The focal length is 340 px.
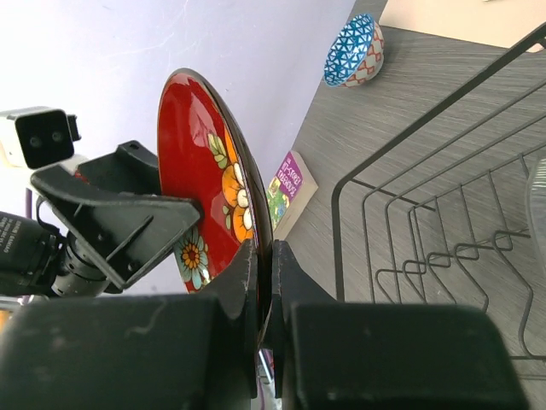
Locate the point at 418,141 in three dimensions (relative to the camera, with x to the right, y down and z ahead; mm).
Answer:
(184, -81, 425)

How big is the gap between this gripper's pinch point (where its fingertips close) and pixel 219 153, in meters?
0.055

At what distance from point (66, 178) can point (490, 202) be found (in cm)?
37.0

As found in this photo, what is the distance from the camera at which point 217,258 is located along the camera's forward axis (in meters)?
0.204

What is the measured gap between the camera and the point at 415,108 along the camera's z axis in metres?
0.444

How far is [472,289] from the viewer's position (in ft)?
1.049

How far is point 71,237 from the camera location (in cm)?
26.9

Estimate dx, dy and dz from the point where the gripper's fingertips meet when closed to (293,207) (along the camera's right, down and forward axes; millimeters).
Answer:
(39, -12, 477)

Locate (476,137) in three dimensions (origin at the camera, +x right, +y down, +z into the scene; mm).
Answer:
(217, -72, 355)

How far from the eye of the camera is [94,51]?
586 mm

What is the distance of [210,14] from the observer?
61.3 centimetres

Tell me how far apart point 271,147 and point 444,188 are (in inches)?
17.40

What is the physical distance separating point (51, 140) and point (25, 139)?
19mm

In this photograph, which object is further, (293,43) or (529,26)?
(293,43)

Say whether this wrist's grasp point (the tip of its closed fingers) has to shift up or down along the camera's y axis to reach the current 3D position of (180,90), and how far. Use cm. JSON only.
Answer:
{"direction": "up", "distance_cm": 8.0}

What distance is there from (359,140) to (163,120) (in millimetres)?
387

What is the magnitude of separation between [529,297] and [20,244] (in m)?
0.417

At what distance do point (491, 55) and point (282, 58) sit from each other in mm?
410

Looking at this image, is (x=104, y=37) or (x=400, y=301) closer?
(x=400, y=301)

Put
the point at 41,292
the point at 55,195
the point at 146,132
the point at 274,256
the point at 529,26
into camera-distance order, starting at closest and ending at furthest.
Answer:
the point at 274,256 → the point at 55,195 → the point at 41,292 → the point at 529,26 → the point at 146,132

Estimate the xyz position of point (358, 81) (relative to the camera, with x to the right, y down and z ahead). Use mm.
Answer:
(131, -191, 517)

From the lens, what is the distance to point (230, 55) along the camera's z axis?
652 mm

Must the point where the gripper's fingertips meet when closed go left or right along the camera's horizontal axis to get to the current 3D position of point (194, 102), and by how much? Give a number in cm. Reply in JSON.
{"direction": "left", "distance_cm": 3.9}

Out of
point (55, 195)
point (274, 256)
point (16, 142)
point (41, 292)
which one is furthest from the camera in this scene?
point (41, 292)

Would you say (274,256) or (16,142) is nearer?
(274,256)

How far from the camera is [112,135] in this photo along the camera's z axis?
65.1 centimetres

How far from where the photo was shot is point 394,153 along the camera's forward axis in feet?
1.504
